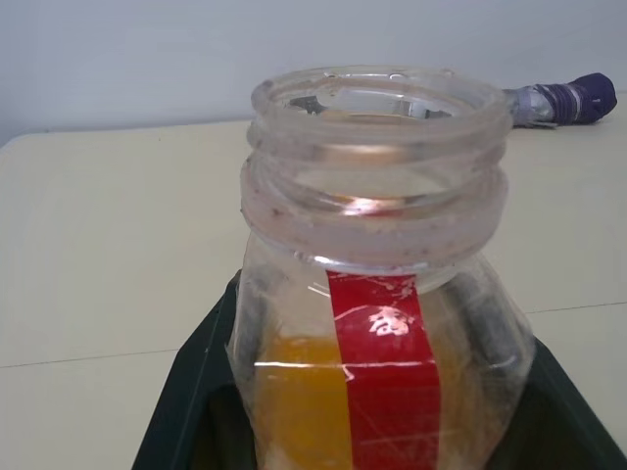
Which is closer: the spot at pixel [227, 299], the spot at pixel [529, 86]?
spot at pixel [227, 299]
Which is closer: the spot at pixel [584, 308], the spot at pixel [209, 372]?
spot at pixel [209, 372]
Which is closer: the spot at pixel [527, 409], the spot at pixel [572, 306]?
spot at pixel [527, 409]
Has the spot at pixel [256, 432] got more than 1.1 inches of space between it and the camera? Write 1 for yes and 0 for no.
1
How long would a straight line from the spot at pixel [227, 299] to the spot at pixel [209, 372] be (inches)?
0.7
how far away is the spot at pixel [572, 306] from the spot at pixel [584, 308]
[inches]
0.3
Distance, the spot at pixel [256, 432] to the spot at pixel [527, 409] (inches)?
1.8
